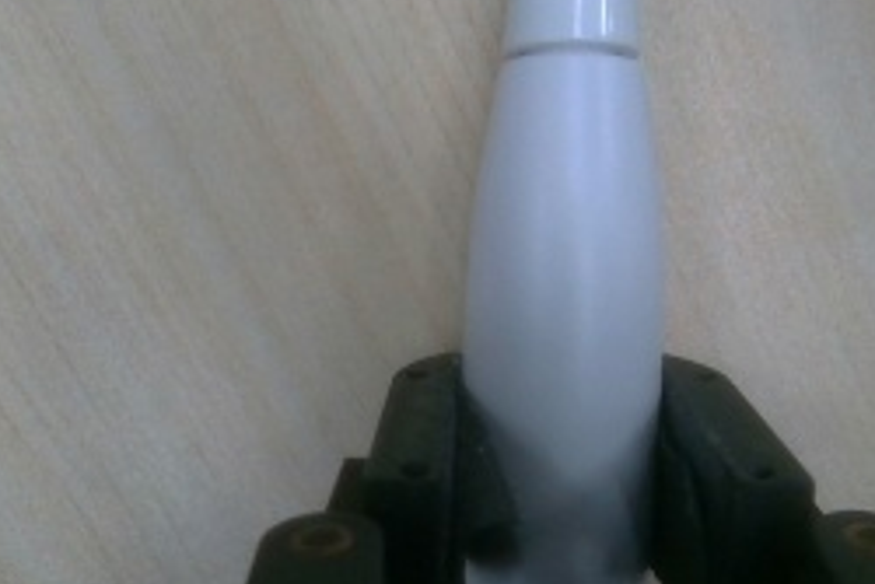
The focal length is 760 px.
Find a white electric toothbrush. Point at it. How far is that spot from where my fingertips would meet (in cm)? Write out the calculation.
Where the fingertips would meet: pixel (541, 407), depth ≈ 11.2 cm
White electric toothbrush: pixel (561, 344), depth ≈ 8.0 cm
Forward = object depth - fingertip depth = 8.0 - 11.2 = -3.2 cm
Right of the fingertips ≈ 0.0 cm
Down from the fingertips ≈ -0.9 cm
Straight-line distance = √(forward² + right² + down²) = √((-3.2)² + 0.0² + (-0.9)²) = 3.3 cm
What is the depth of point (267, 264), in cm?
11.0
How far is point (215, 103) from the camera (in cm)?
10.5
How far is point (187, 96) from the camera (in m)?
0.105
